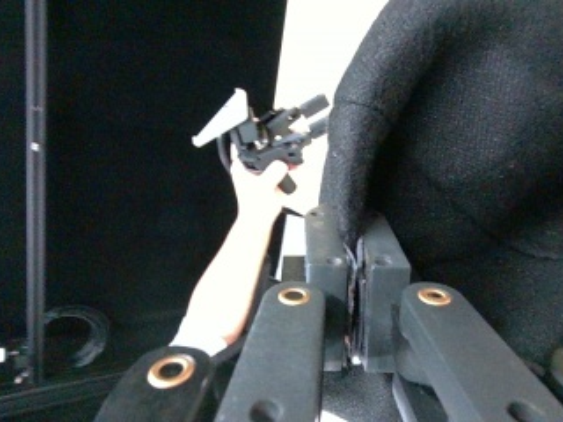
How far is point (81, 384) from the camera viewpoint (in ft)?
4.090

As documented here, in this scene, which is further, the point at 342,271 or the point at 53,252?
the point at 53,252

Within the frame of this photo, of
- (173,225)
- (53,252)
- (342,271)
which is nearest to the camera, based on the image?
(342,271)

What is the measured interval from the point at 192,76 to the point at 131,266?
663mm

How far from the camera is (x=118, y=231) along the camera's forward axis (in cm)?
127.5

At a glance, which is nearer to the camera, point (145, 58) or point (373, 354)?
point (373, 354)

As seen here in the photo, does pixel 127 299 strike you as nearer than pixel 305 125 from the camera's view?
No

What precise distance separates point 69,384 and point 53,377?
0.064m

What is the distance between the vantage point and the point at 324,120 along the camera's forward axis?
487 millimetres

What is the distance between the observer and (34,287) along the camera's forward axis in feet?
3.843

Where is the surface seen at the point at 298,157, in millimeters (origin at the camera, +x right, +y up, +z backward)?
(22, 68, -483)

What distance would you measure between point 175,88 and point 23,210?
1.840 feet

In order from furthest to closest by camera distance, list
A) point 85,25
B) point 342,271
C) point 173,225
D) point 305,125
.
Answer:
point 173,225
point 85,25
point 305,125
point 342,271

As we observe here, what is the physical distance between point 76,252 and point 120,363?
0.418 meters

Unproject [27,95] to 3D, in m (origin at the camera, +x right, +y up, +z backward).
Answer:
(-0.671, 0.306, -1.055)

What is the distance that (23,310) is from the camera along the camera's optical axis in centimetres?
122.8

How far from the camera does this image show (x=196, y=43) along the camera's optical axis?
1.201 m

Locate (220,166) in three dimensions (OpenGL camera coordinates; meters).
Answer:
(-0.209, 0.157, -1.357)

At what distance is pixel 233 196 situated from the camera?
141.7 cm

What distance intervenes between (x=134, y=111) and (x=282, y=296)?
1.239m

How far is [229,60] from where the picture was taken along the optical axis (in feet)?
4.126

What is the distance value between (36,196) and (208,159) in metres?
0.507

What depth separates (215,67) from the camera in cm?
124.7
